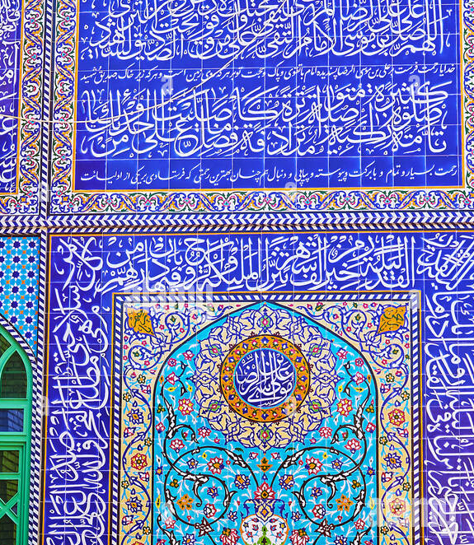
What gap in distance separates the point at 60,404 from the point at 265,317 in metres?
1.32

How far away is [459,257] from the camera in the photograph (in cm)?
675

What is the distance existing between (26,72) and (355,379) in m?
2.77

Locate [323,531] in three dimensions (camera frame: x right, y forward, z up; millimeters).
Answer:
(494, 6404, -1477)

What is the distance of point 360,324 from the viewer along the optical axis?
6.67 meters

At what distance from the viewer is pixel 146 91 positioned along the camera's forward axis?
23.1 ft

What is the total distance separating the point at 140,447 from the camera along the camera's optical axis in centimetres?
650

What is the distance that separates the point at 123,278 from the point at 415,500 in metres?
2.14

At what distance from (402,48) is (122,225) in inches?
80.3

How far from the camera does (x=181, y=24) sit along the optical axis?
7137mm

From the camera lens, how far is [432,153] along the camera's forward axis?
692 centimetres

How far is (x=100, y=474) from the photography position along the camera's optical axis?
21.2 feet

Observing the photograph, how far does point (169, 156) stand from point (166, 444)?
1.76m

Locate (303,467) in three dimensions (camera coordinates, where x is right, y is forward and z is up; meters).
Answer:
(0.38, 6.48, -1.12)

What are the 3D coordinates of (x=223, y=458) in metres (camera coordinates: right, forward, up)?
(-0.08, 6.49, -1.07)

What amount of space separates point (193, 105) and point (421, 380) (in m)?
2.17

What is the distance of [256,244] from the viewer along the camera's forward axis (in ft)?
22.2

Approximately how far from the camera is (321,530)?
6404 mm
